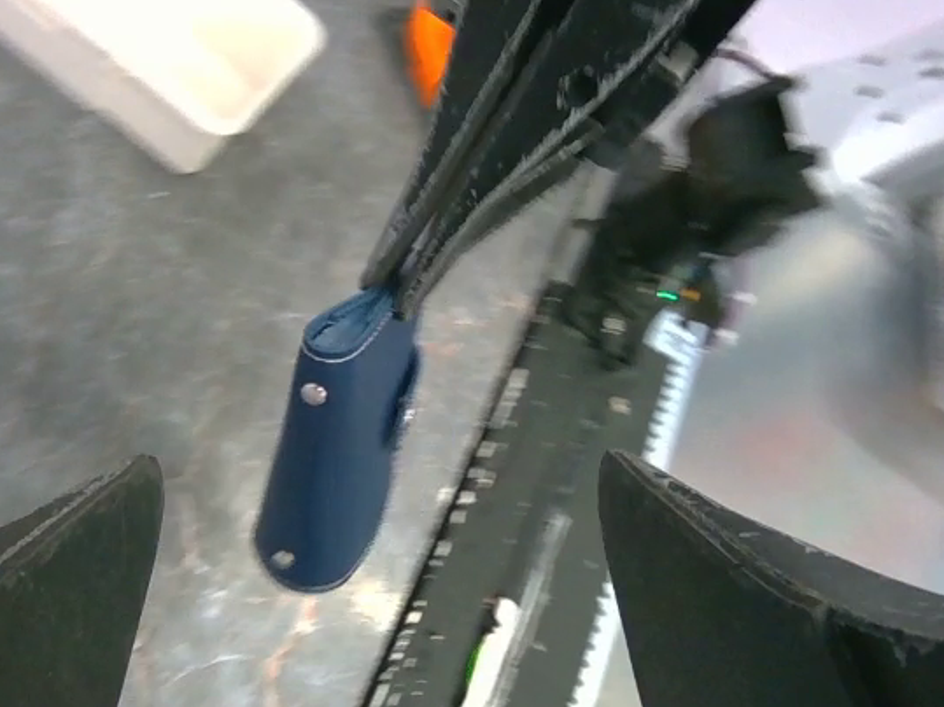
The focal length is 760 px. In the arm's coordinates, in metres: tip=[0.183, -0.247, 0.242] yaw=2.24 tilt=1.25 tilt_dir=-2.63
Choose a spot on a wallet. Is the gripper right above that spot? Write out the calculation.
Wallet: at (338, 450)
Where the gripper would land: (161, 566)
Error right in the picture ≈ 0.019 m
Error up in the picture ≈ 0.019 m
Picture right, in the arm's axes = (cos(yaw), sin(yaw)) = (cos(2.24), sin(2.24)) = (-0.620, 0.784)
Picture up, in the arm's axes = (-sin(yaw), cos(yaw)) = (-0.784, -0.620)
Move = error right × picture right + error up × picture up = 0.019 × (-0.620, 0.784) + 0.019 × (-0.784, -0.620) = (-0.027, 0.003) m
New position = tip + move = (0.183, -0.247) + (-0.027, 0.003) = (0.156, -0.244) m
Length of the move = √((-0.027)² + 0.003²) = 0.027 m
Lined up (within 0.02 m)? 0.027 ≥ 0.02, so no
